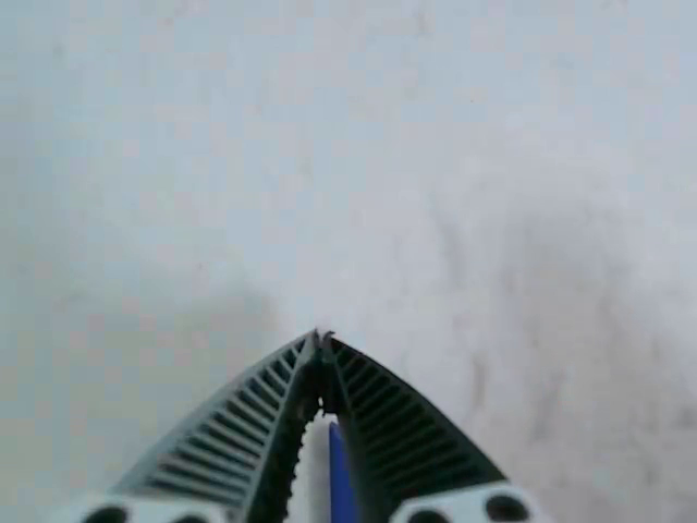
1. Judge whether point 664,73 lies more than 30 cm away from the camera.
No.
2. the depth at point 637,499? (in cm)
14.4 cm.
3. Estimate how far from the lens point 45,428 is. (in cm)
13.6 cm.
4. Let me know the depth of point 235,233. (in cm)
14.8 cm.
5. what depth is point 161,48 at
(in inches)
6.1 in.
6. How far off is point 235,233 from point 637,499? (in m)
0.142 m.
